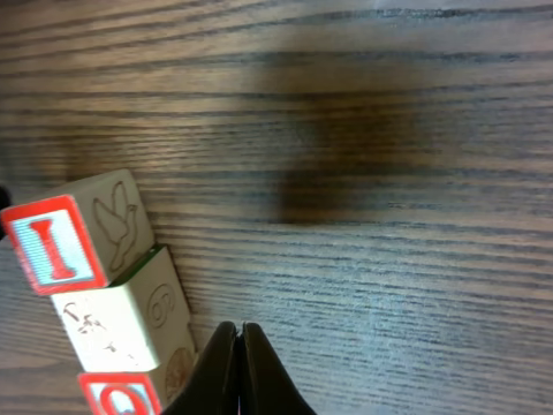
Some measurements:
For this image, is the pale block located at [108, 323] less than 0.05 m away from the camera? No.
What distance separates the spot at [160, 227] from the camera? 0.131 m.
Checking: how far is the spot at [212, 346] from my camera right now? 0.077 m.
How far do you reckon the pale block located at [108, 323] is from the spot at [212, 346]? 0.051 m.
